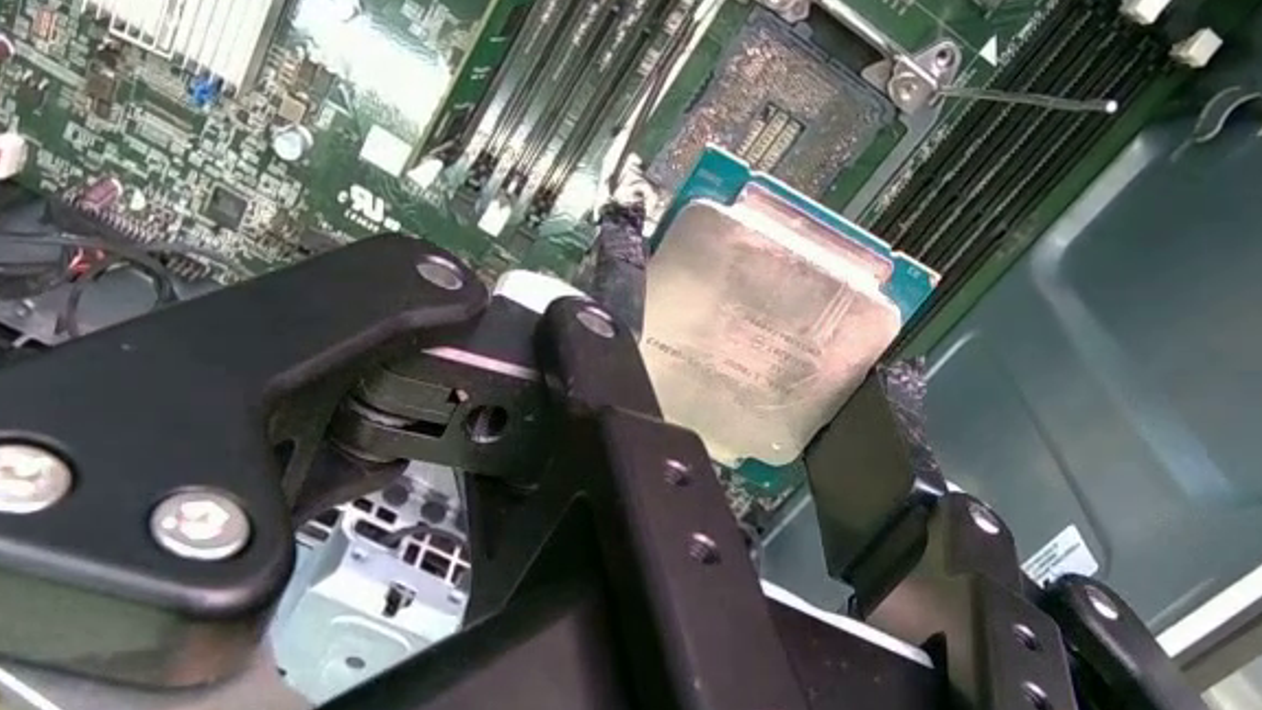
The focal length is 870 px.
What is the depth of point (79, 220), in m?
0.274
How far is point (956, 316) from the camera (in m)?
0.292
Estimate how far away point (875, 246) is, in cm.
14.3
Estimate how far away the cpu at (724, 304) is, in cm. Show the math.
True span ≈ 4.2 cm
Edge pixels: (649, 259), (857, 385)
Span in the image = sqrt((857 - 649)^2 + (385 - 259)^2) = 243 px
Distance from the camera = focal length * true span / span in the image = 870 * 4.2 / 243 = 15.0 cm
